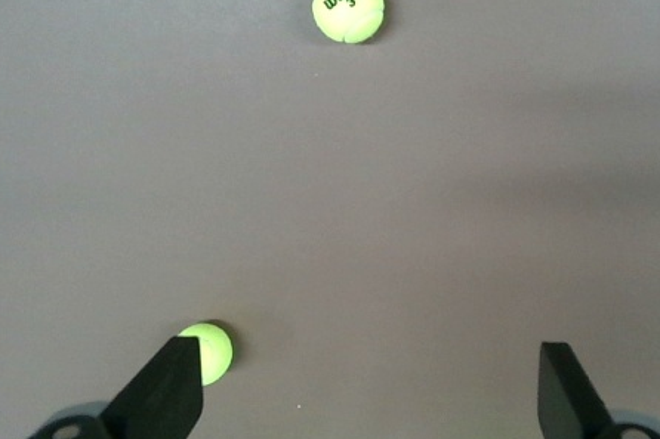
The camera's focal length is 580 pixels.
[request] how much further forward from the fingertips to the tennis ball at column 348, row 6
[cm] Just the number.
[reply] 38.3
[request] lateral delta fingertips to the tennis ball at column 348, row 6
[cm]
[reply] left 4.5
